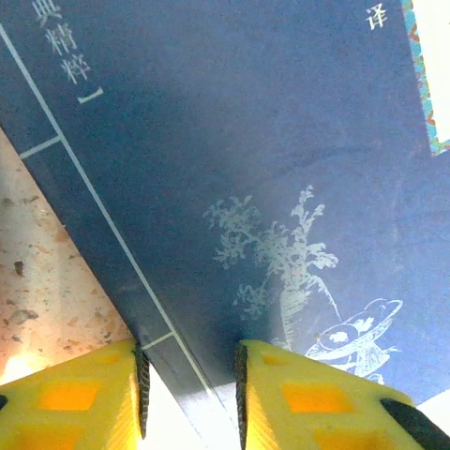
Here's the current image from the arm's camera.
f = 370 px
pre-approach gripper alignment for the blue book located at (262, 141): Right: 1.4 centimetres; up: 5.4 centimetres
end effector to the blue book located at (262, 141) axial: 0.9 centimetres
